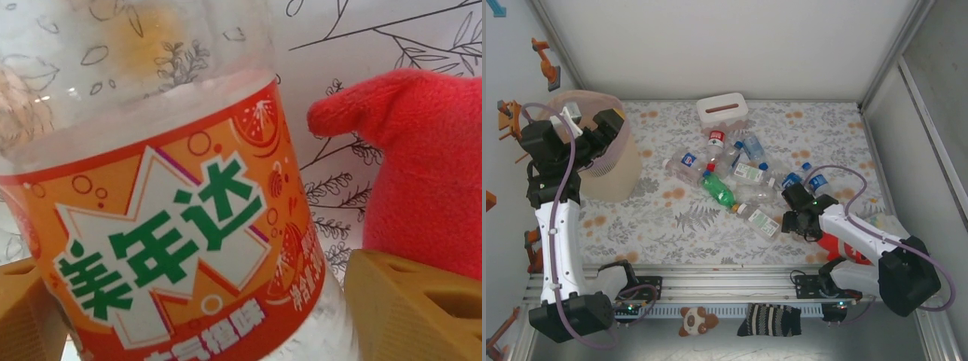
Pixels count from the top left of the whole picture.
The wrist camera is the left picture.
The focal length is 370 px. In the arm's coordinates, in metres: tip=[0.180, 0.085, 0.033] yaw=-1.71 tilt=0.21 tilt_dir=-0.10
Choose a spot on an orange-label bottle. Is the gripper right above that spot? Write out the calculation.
Orange-label bottle: at (152, 146)
Spot straight below the gripper: (211, 270)
Error right in the image ≈ -0.009 m
Error up in the image ≈ 0.040 m
Image right, in the arm's axes = (cos(yaw), sin(yaw)) = (cos(-1.71), sin(-1.71)) = (-0.139, -0.990)
Image up, in the arm's axes = (-sin(yaw), cos(yaw)) = (0.990, -0.139)
Move = error right · image right + error up · image up = -0.009 · (-0.139, -0.990) + 0.040 · (0.990, -0.139) = (0.041, 0.003) m
Target = tip + move = (0.180, 0.085) + (0.041, 0.003) = (0.221, 0.088) m
Length of the move = √(0.041² + 0.003²) = 0.041 m
Lined up (within 0.02 m)? 0.041 ≥ 0.02, so no
